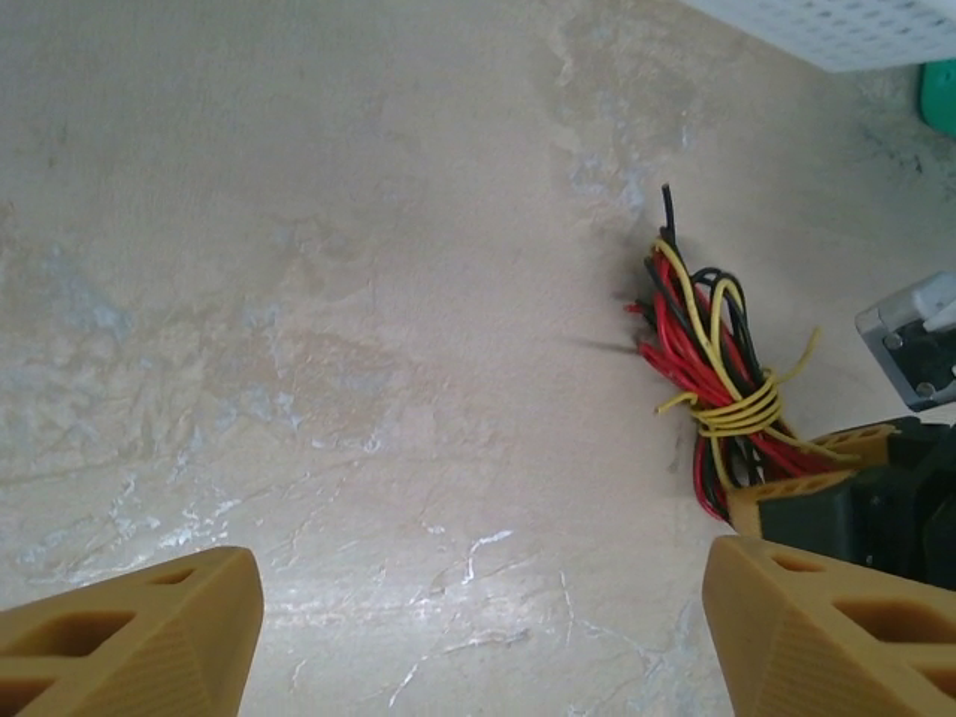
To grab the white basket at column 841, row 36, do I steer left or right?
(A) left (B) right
(B)
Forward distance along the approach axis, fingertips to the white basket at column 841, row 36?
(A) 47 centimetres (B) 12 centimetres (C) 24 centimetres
(C)
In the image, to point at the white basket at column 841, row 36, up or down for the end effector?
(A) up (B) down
(A)
